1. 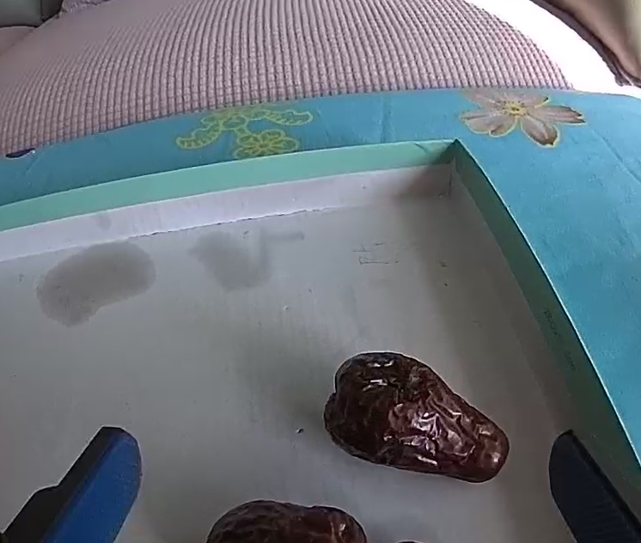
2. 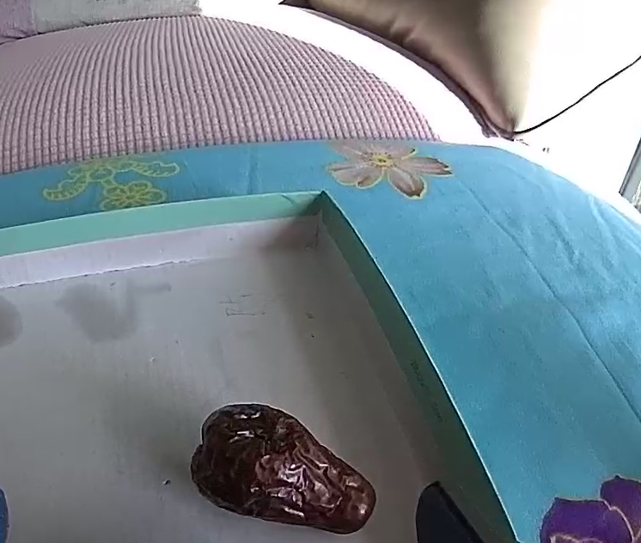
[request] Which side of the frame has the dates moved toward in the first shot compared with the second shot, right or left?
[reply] Right
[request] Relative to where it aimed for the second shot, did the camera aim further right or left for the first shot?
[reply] Left
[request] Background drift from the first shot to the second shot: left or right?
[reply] Left
